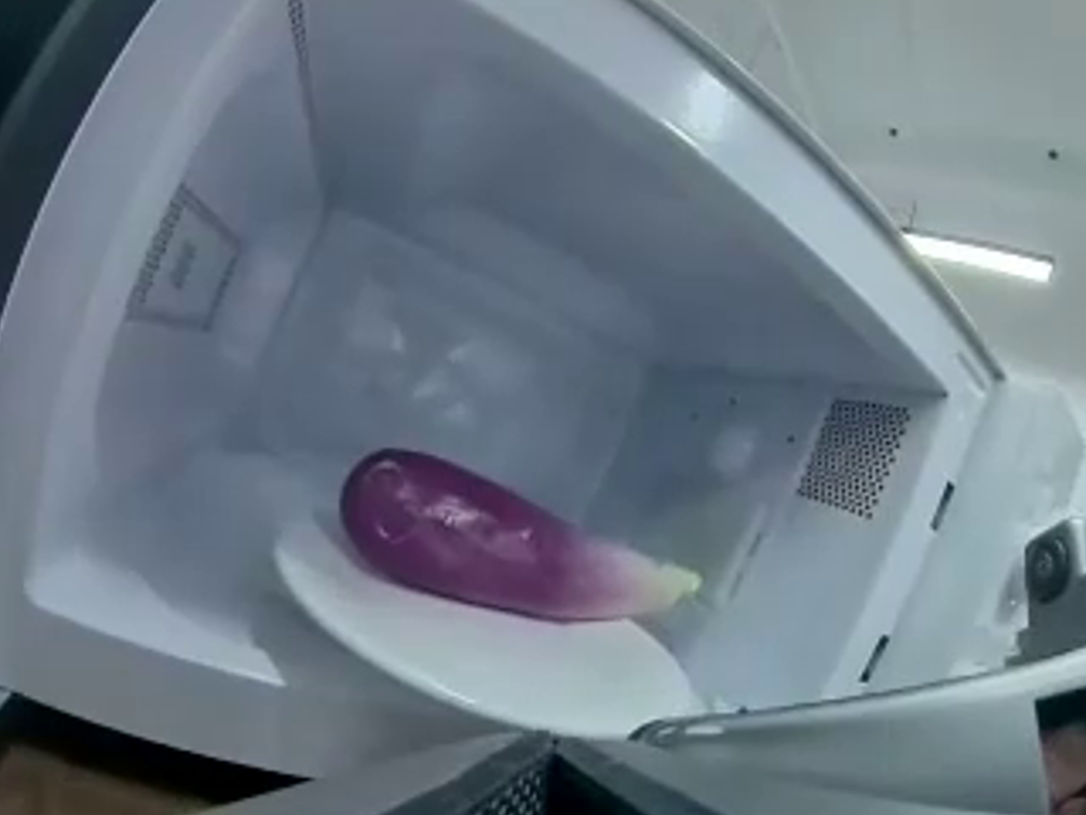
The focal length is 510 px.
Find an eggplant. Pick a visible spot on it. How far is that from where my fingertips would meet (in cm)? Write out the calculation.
Where the fingertips would meet: pixel (598, 705), depth ≈ 11.0 cm
Eggplant: pixel (439, 528), depth ≈ 16.2 cm
Forward = object depth - fingertip depth = 16.2 - 11.0 = 5.2 cm
Right of the fingertips ≈ -4.8 cm
Down from the fingertips ≈ -3.5 cm
Total distance = sqrt(forward^2 + right^2 + down^2) = sqrt(5.2^2 + (-4.8)^2 + (-3.5)^2) = 7.9 cm
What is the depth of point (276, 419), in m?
0.33
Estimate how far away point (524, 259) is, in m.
0.33
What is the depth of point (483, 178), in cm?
21.3
